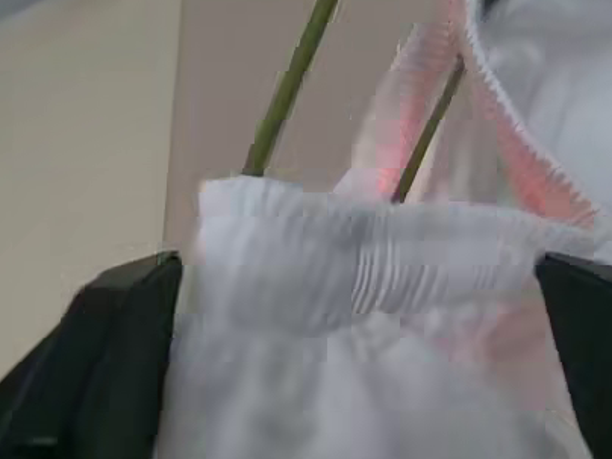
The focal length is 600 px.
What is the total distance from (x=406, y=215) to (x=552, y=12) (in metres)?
0.30

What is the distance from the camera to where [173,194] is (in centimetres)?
38.0

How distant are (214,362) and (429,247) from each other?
44 mm

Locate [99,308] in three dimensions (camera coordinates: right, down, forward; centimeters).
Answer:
(-2.6, 1.0, 7.3)

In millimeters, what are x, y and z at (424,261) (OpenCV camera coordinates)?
(21, 6, 108)

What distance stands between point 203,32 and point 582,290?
446 mm

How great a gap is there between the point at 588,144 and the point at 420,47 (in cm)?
12.5

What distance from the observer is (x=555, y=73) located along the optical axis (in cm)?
31.6

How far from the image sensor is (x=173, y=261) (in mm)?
86

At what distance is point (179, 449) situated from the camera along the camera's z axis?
0.08m

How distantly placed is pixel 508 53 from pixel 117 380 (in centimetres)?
31.6

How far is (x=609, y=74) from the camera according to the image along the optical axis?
0.30m

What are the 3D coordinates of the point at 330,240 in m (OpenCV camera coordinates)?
(0.004, 0.002, 0.100)

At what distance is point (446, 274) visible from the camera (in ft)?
0.36

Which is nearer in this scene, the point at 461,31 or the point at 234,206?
the point at 234,206

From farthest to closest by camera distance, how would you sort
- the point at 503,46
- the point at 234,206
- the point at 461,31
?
the point at 503,46
the point at 461,31
the point at 234,206

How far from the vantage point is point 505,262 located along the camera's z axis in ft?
0.36

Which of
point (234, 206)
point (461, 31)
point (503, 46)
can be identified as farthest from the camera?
point (503, 46)

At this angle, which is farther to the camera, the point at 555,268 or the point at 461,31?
the point at 461,31

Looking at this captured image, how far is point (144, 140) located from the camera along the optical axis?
1.403 ft

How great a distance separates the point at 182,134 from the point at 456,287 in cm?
33.4

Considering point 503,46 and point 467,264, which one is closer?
point 467,264

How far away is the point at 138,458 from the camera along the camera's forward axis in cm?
7.7
